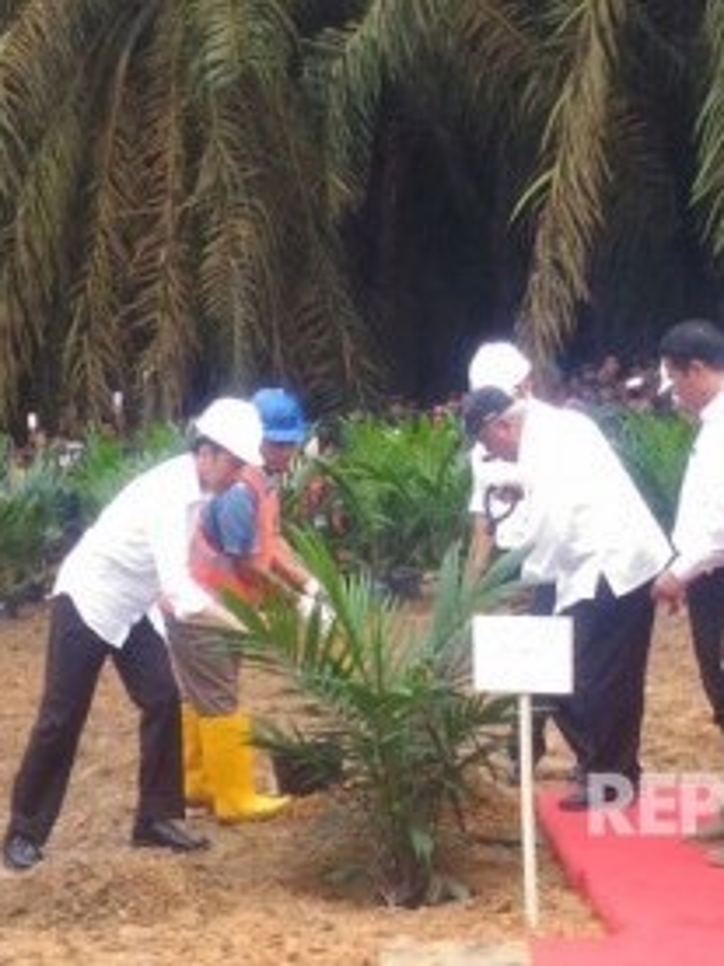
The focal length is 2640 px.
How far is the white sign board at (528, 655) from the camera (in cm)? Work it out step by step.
Edges: (471, 655), (573, 655)
True span ≈ 29.3 cm
Span in the image = 573 − 471 = 102 px
Depth = focal length × true span ÷ span in the image = 2640 × 29.3 ÷ 102 = 758.4 cm
